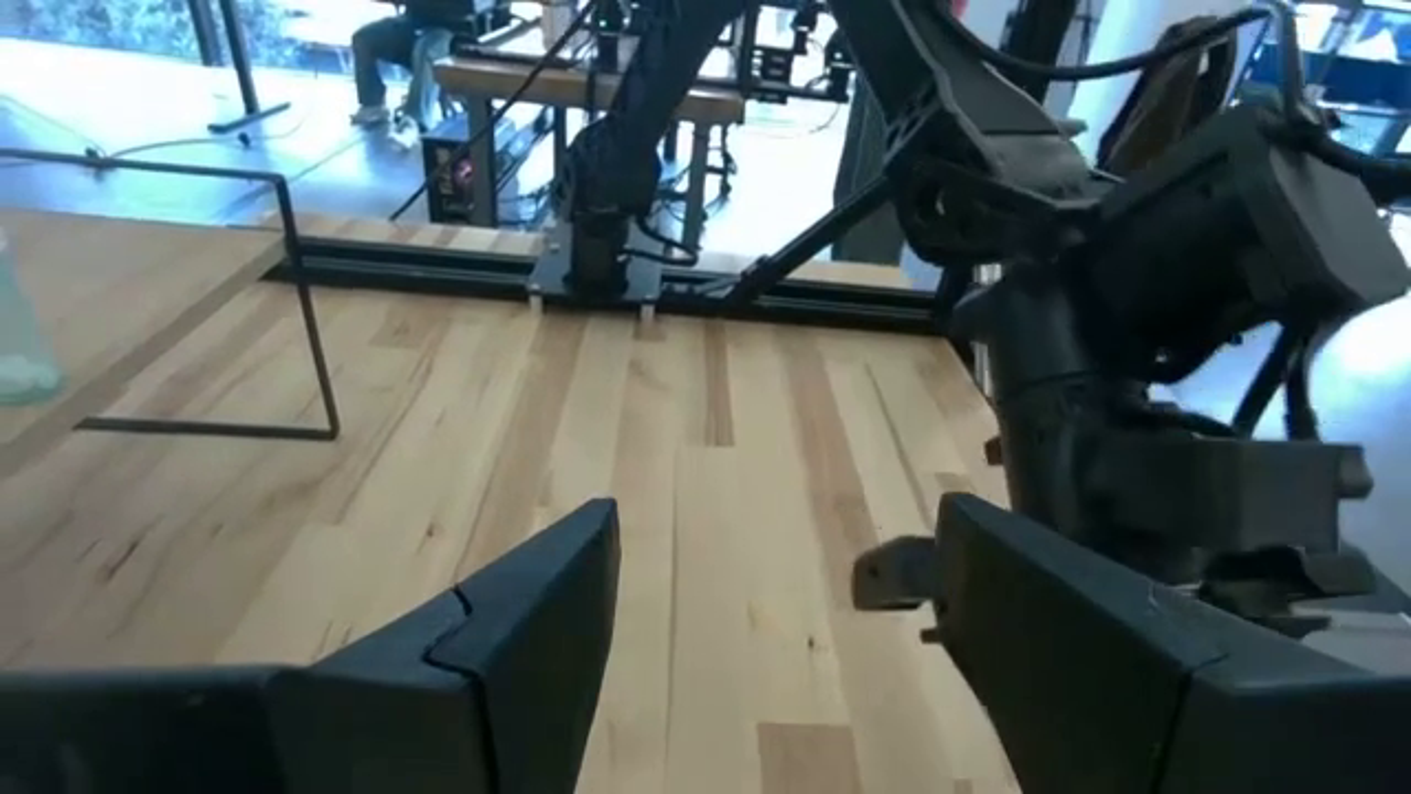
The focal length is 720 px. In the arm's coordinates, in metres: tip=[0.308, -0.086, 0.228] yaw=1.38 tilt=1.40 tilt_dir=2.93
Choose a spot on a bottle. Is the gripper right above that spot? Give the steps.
Bottle: pixel (31, 376)
Where the gripper would land: below the image
Offset right in the image ≈ -0.254 m
Offset up in the image ≈ 0.143 m
Image right, in the arm's axes = (cos(yaw), sin(yaw)) = (cos(1.38), sin(1.38)) = (0.190, 0.982)
Image up, in the arm's axes = (-sin(yaw), cos(yaw)) = (-0.982, 0.190)
Move = offset right · image right + offset up · image up = -0.254 · (0.190, 0.982) + 0.143 · (-0.982, 0.190) = (-0.189, -0.222) m
New position = tip + move = (0.308, -0.086) + (-0.189, -0.222) = (0.119, -0.308) m
Distance to move = √((-0.189)² + (-0.222)²) = 0.292 m
Lined up (within 0.02 m)? 0.292 ≥ 0.02, so no
